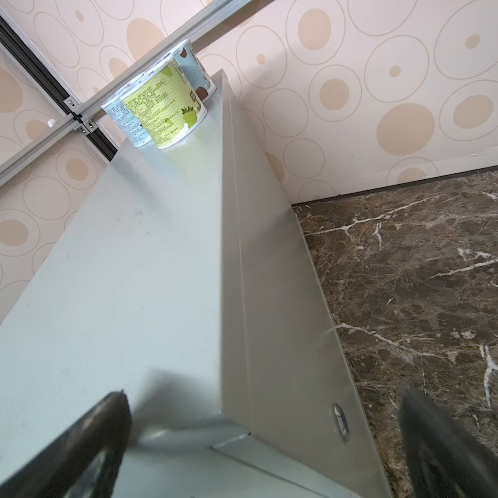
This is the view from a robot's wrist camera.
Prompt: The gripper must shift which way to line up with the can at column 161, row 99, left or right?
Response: left

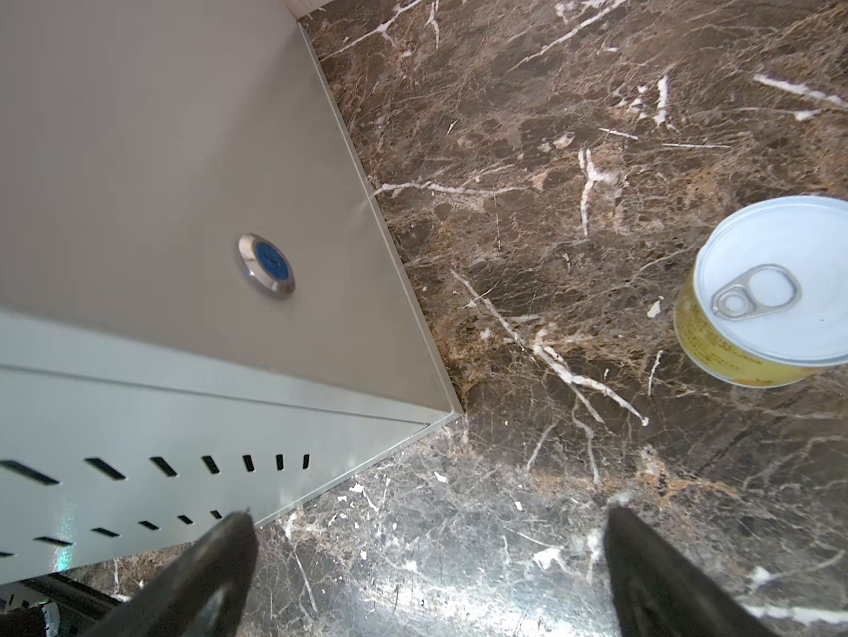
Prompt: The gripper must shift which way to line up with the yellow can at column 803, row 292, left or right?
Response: right

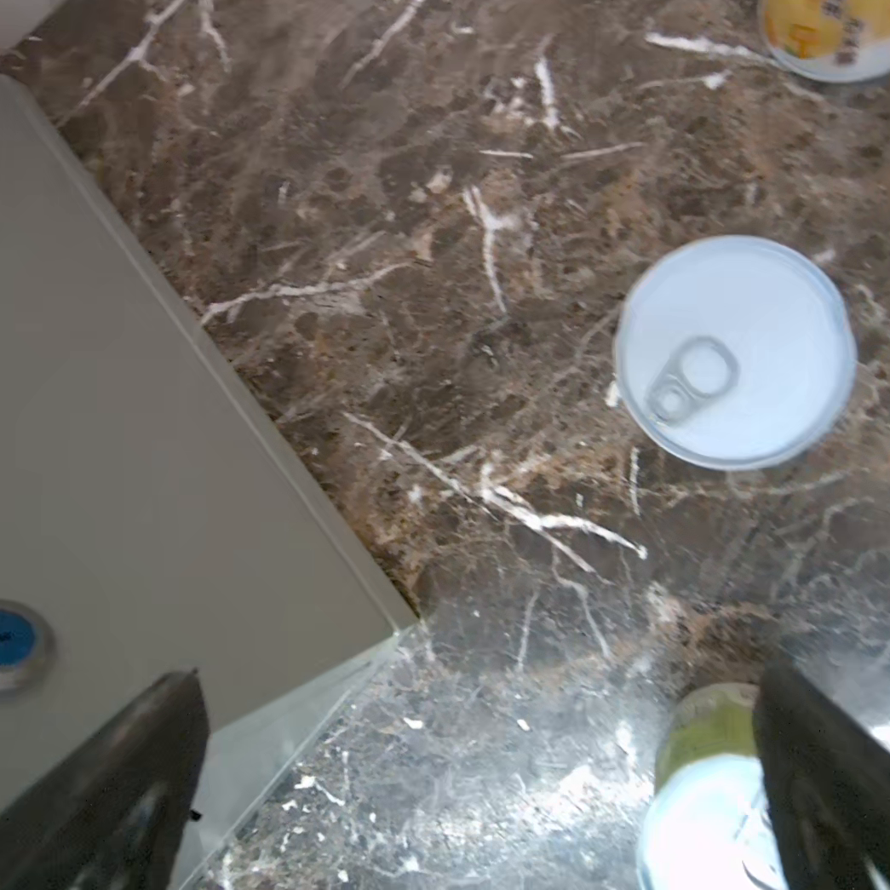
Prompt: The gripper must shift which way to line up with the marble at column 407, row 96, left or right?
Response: left

